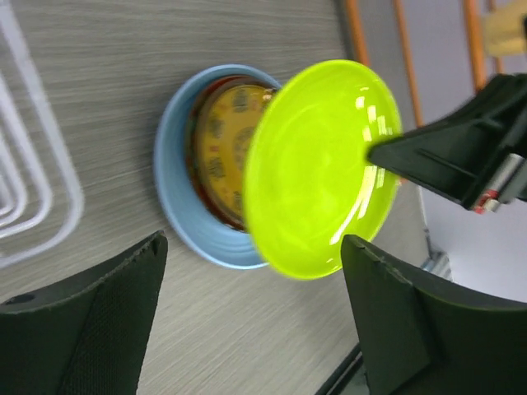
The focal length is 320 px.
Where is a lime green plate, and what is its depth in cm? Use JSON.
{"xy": [314, 191], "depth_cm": 23.7}
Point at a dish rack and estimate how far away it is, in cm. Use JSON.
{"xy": [41, 191], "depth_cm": 22.0}
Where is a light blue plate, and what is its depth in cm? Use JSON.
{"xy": [227, 247], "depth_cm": 30.8}
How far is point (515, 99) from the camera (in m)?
0.21
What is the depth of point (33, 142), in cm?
21.8
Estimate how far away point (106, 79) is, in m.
0.25
